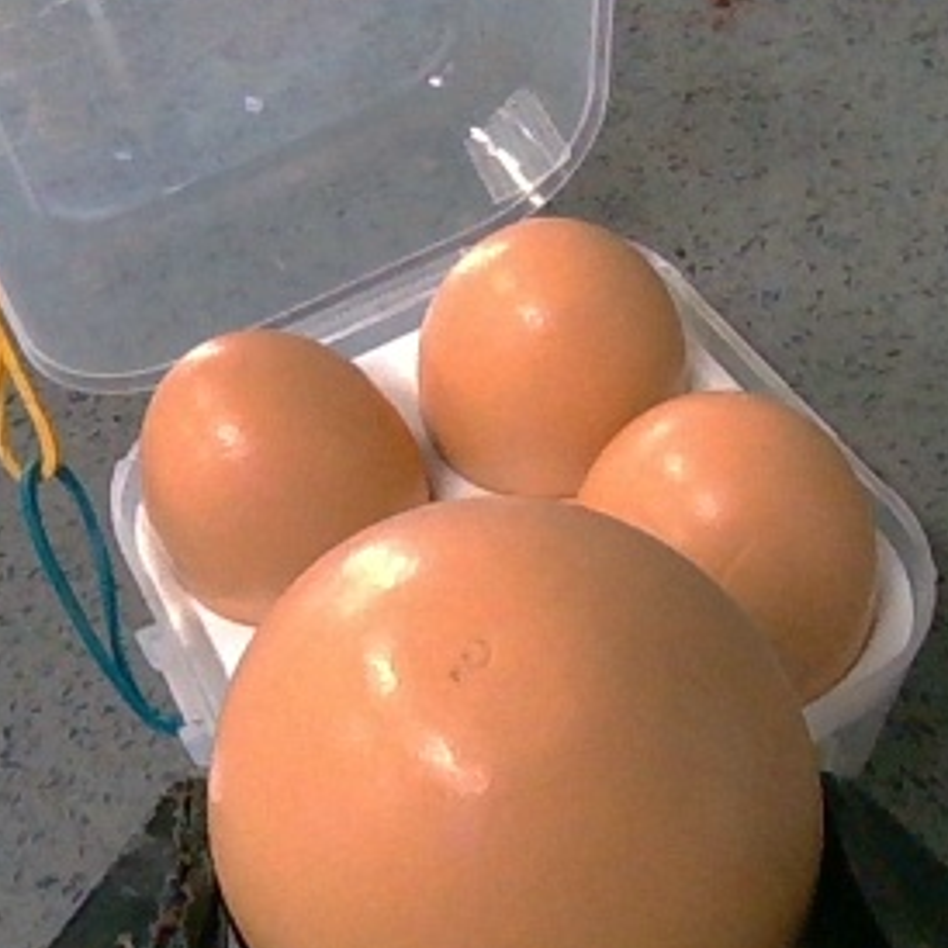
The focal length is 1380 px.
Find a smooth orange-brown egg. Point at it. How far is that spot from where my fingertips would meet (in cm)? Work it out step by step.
Where the fingertips would meet: pixel (474, 828), depth ~ 10.0 cm
Smooth orange-brown egg: pixel (275, 451), depth ~ 18.7 cm
Ahead = object depth - fingertip depth = 18.7 - 10.0 = 8.7 cm
Right of the fingertips ~ -2.0 cm
Down from the fingertips ~ -3.2 cm
Distance = sqrt(ahead**2 + right**2 + down**2) = sqrt(8.7**2 + (-2.0)**2 + (-3.2)**2) = 9.5 cm
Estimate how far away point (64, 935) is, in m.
0.080
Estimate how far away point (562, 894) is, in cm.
8.1
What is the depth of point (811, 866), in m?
0.087
